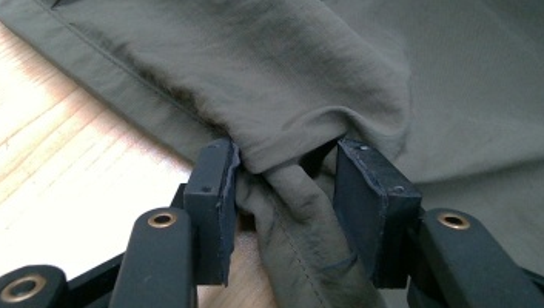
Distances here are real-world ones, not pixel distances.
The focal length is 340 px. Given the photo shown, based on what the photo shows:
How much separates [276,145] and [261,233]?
0.025 metres

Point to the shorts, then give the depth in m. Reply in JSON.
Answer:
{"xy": [432, 54], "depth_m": 0.159}

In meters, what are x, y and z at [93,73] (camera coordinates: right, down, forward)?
(-0.057, -0.026, 0.104)

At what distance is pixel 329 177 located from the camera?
106mm

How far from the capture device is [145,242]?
62 mm

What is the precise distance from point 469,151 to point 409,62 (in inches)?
1.90

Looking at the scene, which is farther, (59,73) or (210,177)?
(59,73)

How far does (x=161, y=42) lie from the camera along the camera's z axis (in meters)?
0.114

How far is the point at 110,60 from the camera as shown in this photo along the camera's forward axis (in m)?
0.107

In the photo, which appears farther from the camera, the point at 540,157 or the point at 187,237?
the point at 540,157

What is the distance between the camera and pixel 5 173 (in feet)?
0.361

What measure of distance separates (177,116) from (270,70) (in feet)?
0.123

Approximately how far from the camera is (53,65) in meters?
0.114

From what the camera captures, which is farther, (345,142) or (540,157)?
(540,157)

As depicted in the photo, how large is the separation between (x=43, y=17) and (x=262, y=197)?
0.349ft

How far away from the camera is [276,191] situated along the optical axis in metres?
0.096

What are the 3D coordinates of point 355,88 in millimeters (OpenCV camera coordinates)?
(28, -22, 114)

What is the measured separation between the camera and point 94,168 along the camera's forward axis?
115mm
